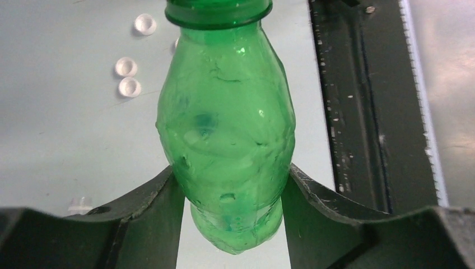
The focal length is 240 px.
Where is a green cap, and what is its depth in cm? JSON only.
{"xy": [195, 14], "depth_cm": 6.9}
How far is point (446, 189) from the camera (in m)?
0.307
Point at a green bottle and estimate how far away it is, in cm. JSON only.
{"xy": [226, 117], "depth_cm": 8.4}
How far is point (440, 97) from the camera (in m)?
0.320
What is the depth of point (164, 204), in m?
0.092
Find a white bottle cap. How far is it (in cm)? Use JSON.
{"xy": [129, 85], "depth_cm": 38.7}
